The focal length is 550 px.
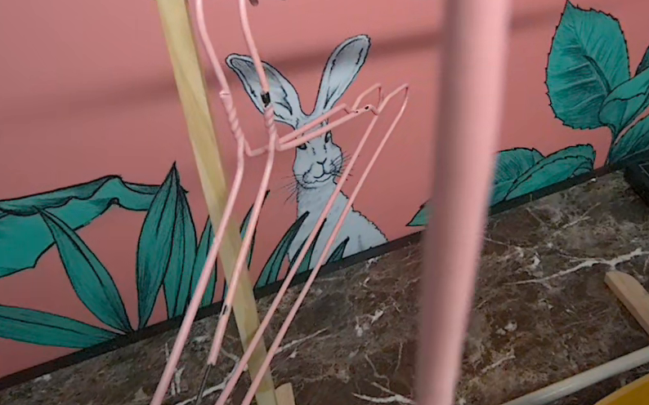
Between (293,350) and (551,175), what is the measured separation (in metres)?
0.478

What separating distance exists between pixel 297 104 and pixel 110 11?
21.4 cm

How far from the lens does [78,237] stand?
660mm

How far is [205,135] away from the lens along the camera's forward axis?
293 millimetres

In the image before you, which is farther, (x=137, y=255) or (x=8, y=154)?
(x=137, y=255)

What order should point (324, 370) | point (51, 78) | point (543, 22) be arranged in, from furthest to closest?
1. point (543, 22)
2. point (324, 370)
3. point (51, 78)

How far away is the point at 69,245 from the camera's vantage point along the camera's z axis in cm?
66.3

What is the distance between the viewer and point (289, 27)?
60.4 centimetres

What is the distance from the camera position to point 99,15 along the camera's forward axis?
0.543 m

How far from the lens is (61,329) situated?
719 mm

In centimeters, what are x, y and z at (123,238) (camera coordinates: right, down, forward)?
(-22.2, 3.2, 67.8)

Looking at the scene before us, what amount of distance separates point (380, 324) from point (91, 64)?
409 millimetres

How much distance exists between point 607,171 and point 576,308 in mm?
293

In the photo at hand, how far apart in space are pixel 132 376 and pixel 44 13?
0.372m

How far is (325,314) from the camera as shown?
69.8 centimetres

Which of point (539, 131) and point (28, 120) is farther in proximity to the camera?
point (539, 131)

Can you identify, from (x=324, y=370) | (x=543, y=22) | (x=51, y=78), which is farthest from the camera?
(x=543, y=22)

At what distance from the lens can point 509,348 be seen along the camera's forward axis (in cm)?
61.9

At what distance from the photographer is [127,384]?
2.199ft

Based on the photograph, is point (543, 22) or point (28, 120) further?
point (543, 22)

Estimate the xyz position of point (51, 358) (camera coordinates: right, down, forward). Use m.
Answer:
(-0.312, 0.165, 0.735)

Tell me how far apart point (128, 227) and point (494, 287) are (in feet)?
1.438

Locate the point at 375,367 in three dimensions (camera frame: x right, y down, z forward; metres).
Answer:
(0.061, 0.166, 0.630)
